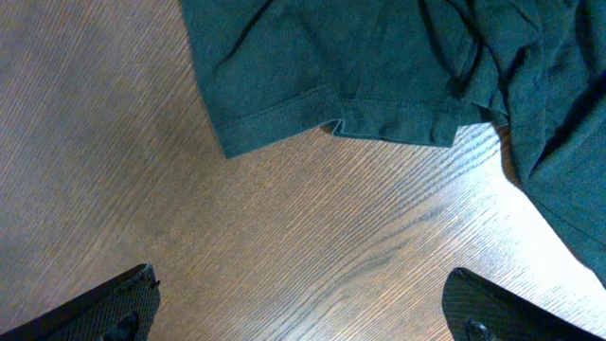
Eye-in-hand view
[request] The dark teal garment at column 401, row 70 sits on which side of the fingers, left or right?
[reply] That's right.
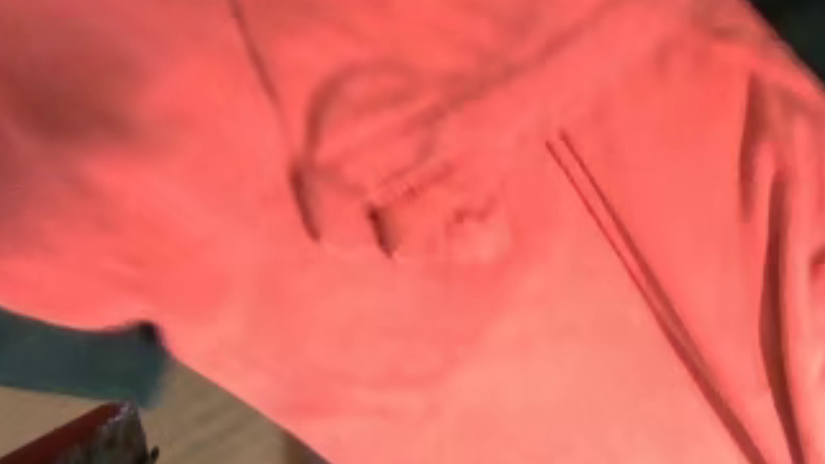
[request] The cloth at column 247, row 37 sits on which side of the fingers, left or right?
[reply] That's left.
